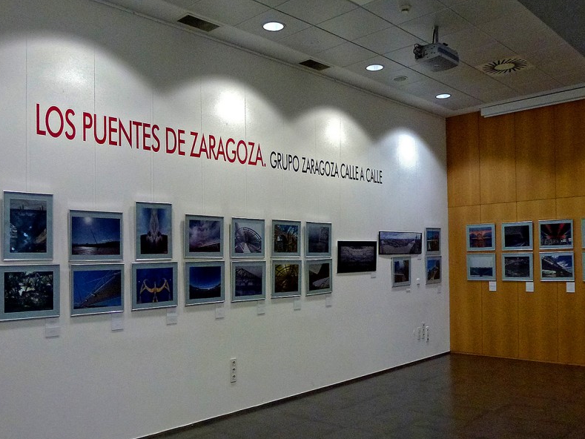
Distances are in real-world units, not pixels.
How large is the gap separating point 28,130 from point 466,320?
30.4 feet

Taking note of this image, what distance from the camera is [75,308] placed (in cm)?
599

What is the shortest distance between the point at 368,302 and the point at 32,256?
5841 millimetres

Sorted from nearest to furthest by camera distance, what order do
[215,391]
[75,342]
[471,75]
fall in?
[75,342], [215,391], [471,75]

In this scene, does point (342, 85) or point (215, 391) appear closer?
point (215, 391)

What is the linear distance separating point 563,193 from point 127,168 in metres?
8.12

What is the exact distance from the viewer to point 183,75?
722cm

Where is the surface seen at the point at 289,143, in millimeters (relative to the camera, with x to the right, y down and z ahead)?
(-45, -1158, 8608)

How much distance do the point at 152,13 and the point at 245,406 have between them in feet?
17.0

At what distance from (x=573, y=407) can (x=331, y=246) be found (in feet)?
13.4

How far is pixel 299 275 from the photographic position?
28.0 ft

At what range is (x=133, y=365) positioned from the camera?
645 centimetres

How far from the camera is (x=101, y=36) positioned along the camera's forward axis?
6433 mm

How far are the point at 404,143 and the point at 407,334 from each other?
12.1 ft

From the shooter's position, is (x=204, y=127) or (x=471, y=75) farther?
(x=471, y=75)

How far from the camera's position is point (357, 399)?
27.0 feet

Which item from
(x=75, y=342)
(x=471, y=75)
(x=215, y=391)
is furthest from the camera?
(x=471, y=75)

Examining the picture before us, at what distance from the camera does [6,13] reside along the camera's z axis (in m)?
5.67

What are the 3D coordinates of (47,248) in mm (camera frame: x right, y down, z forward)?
(-2516, 294, 5801)

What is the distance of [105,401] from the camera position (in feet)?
20.3

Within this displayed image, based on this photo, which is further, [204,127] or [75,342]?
[204,127]

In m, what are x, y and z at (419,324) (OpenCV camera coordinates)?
(2.49, 2.06, 11.10)

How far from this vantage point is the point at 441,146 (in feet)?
39.9
